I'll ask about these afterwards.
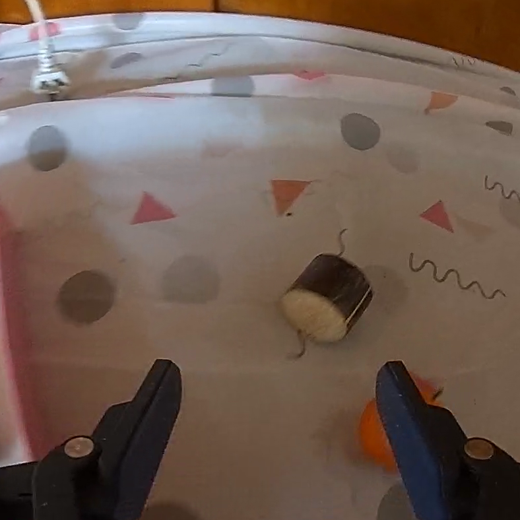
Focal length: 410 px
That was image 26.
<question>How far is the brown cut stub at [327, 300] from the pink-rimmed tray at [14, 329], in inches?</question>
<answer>Around 5.6 in.</answer>
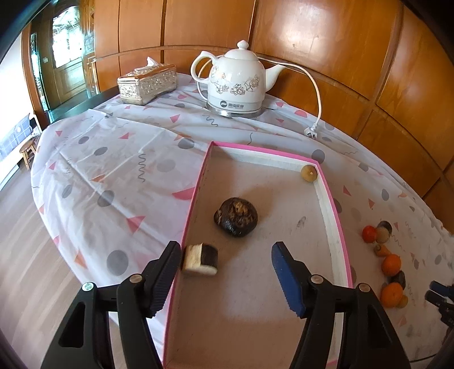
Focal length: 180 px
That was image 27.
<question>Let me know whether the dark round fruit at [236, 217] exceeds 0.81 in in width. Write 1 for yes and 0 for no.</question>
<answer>1</answer>
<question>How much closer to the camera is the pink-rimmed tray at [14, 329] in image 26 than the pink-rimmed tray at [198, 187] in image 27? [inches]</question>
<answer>2.3 in.</answer>
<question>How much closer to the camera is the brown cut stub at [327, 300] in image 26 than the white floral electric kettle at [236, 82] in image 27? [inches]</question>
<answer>6.0 in.</answer>
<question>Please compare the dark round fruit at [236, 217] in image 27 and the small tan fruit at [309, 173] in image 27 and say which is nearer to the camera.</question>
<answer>The dark round fruit.</answer>
